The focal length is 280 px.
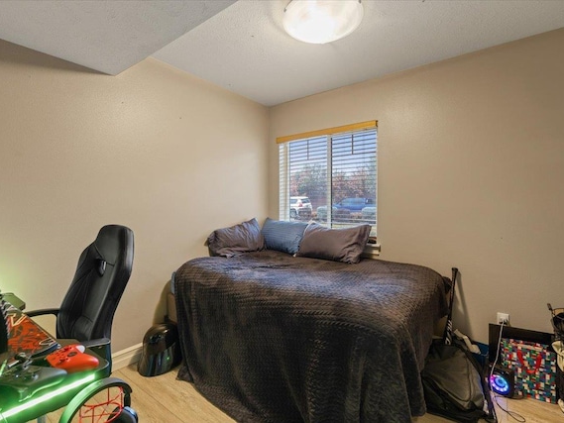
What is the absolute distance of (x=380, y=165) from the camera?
2703 mm

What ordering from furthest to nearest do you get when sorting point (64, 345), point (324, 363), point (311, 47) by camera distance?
point (311, 47) → point (324, 363) → point (64, 345)

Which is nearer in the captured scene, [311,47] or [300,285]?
[300,285]

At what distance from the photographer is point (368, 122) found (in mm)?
2732

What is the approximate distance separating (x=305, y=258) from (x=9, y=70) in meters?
2.49

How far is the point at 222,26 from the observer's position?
1.91 meters

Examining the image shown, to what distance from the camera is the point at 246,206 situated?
3.27 m

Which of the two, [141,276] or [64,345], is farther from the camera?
[141,276]

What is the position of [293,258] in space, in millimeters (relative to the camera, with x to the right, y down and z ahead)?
(119, 453, 2744)

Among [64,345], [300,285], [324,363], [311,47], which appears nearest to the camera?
[64,345]

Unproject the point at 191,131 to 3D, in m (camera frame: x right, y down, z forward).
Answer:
(-0.85, -0.76, 2.69)

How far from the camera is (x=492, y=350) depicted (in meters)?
2.06

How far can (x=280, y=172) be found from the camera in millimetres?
3500

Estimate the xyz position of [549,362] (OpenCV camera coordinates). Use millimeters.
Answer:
(1742, 980, 1790)

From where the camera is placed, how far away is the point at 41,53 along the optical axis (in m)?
1.86

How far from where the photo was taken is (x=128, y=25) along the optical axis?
155cm

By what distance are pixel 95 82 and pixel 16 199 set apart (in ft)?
3.14

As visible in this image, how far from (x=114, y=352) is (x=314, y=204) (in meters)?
2.30

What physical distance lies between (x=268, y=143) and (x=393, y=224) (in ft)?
5.97

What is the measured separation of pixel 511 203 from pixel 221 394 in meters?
2.47

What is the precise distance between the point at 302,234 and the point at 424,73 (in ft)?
6.06

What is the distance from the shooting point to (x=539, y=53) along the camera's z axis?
1951 mm

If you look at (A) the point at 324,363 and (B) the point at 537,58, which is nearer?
(A) the point at 324,363
